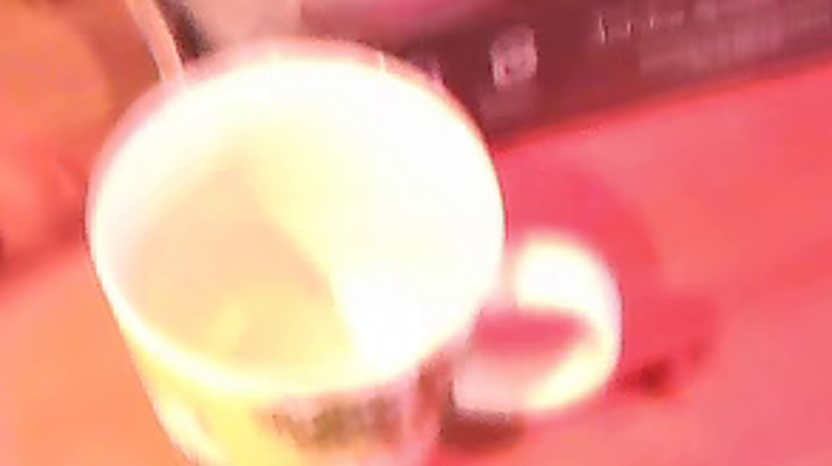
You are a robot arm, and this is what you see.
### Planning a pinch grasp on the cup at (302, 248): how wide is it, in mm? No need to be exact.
I'd put it at 80 mm.

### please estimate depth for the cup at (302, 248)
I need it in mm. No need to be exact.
The camera is 312 mm from the cup at (302, 248).

